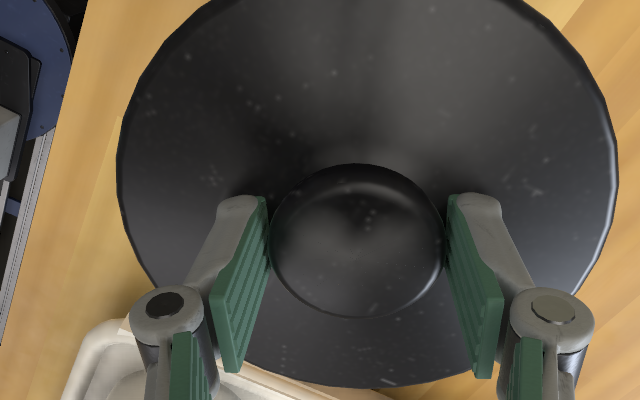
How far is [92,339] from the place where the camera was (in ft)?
1.38

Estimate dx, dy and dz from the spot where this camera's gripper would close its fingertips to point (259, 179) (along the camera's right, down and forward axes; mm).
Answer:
(-27, -21, 4)

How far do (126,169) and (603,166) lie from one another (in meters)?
0.13

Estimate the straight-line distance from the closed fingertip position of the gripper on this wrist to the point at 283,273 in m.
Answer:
0.02

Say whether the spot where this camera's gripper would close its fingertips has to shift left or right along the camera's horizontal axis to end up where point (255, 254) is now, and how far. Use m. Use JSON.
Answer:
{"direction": "left", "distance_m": 0.027}

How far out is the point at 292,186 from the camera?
0.14 m

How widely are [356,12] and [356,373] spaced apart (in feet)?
0.41

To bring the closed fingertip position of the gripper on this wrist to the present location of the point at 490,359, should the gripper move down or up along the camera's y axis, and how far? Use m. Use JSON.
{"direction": "down", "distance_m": 0.020}

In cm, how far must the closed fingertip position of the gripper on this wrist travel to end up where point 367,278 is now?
0.8

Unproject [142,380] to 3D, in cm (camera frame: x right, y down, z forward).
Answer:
(-15.5, 15.7, 43.1)

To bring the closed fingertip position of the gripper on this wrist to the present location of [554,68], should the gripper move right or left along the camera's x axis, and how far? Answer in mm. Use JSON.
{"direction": "right", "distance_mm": 47}

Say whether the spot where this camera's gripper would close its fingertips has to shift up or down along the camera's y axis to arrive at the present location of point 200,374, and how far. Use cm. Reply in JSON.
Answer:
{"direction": "down", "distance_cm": 1.9}

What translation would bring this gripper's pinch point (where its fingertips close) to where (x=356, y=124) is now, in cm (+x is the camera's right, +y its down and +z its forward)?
(0.0, -3.5, -0.6)

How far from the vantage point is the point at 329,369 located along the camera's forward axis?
17.9cm

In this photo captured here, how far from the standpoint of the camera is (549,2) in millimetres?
337

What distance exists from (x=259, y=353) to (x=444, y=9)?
12.8cm

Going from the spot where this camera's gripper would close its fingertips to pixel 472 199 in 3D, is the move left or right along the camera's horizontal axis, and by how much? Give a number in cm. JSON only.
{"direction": "right", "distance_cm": 3.1}

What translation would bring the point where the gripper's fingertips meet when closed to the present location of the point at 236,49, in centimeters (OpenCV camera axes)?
(-3.0, -5.3, -1.3)

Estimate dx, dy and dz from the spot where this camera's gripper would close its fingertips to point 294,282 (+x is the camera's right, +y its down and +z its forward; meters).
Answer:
(-0.017, 0.008, 0.006)

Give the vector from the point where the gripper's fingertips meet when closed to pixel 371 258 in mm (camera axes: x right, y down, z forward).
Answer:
(4, 1, -1)
